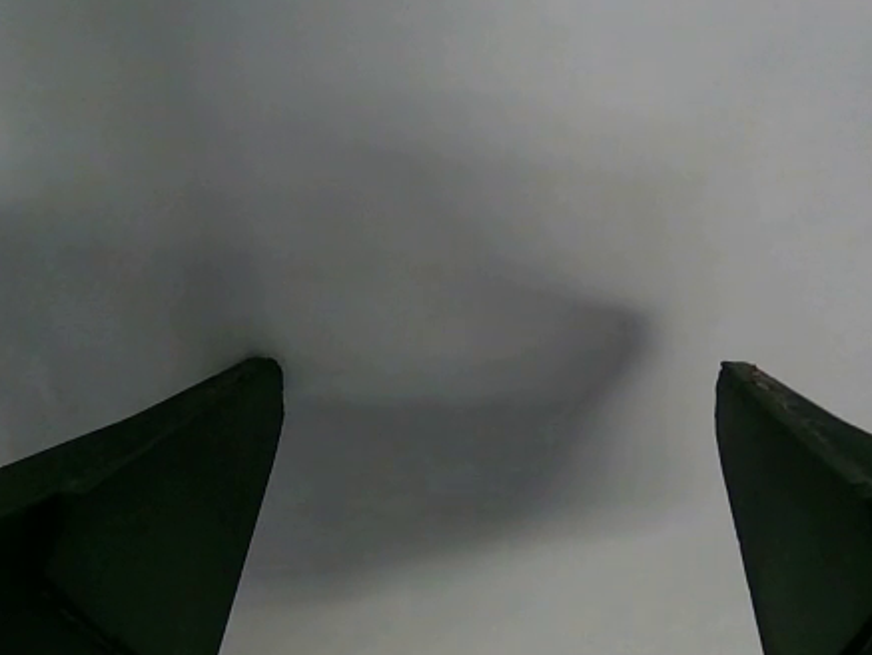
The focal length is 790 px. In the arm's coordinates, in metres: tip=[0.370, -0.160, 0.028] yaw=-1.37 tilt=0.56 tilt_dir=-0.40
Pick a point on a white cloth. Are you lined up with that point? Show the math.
White cloth: at (420, 100)
Spot straight below the gripper: (473, 343)
Gap right in the image ≈ -0.009 m
Gap up in the image ≈ 0.051 m
Image right, in the arm's axes = (cos(yaw), sin(yaw)) = (cos(-1.37), sin(-1.37)) = (0.199, -0.980)
Image up, in the arm's axes = (-sin(yaw), cos(yaw)) = (0.980, 0.199)
Move = gap right × image right + gap up × image up = -0.009 × (0.199, -0.980) + 0.051 × (0.980, 0.199) = (0.048, 0.019) m
Target = tip + move = (0.370, -0.160) + (0.048, 0.019) = (0.418, -0.141) m
Length of the move = √(0.048² + 0.019²) = 0.052 m
Lined up (within 0.02 m)? 0.052 ≥ 0.02, so no
